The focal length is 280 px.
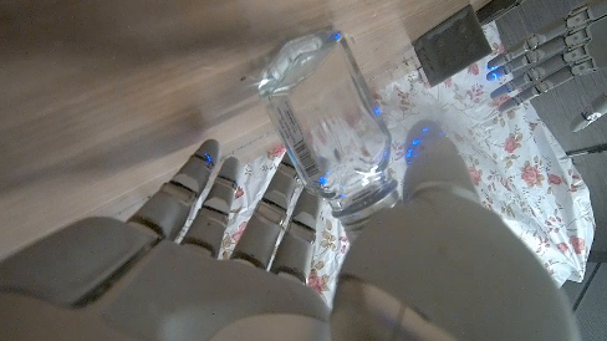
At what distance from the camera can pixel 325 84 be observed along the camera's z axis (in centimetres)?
13.3

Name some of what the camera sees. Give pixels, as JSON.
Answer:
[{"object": "clear glass salt shaker", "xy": [327, 128]}]

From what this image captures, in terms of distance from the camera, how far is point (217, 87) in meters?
0.127

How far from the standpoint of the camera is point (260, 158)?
2.088 ft

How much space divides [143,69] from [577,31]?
1.826 ft

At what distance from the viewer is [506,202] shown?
92.3cm

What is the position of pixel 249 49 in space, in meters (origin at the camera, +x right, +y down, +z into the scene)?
(-0.022, -0.043, 0.112)

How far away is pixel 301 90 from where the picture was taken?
0.135 metres

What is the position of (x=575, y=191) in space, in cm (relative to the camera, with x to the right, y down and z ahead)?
(91.7, 7.1, 103.3)

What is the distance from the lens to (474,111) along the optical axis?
100.4 centimetres

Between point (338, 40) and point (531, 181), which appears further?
point (531, 181)

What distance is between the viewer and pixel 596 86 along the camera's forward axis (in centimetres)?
164.9

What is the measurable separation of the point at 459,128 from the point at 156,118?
3.268 ft

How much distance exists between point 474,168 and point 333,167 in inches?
35.37

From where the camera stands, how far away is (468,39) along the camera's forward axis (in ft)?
1.091

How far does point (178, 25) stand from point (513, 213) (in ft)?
3.589

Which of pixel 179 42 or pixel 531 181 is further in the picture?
pixel 531 181

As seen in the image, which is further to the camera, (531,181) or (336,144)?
(531,181)
